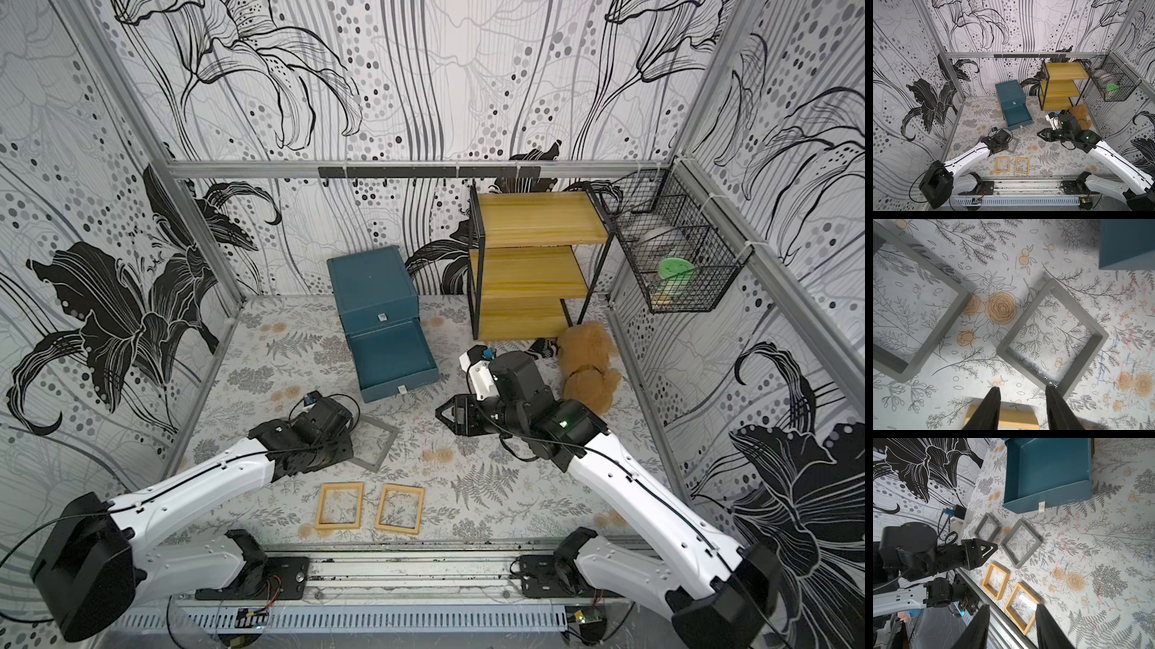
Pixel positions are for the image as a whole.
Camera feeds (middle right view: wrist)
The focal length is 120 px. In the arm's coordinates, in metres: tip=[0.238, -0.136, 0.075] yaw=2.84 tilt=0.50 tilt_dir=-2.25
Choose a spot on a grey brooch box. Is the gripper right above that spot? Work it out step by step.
Grey brooch box: at (1027, 315)
Going straight down, the gripper lands at: (1012, 366)
Gap right in the image ~ 0.018 m
Gap up in the image ~ 0.058 m
Image right, in the arm's axes = (cos(yaw), sin(yaw)) = (cos(2.84), sin(2.84)) = (-0.955, 0.297)
Image up, in the arm's axes = (-sin(yaw), cos(yaw)) = (-0.297, -0.955)
Move = gap right * image right + gap up * image up = 0.018 * (-0.955, 0.297) + 0.058 * (-0.297, -0.955) = (-0.034, -0.050) m
Target = tip + move = (0.238, -0.136) + (-0.034, -0.050) = (0.204, -0.186) m
Length of the move = sqrt((-0.034)**2 + (-0.050)**2) = 0.060 m
Lined up (within 0.02 m)? 0.060 >= 0.02, so no
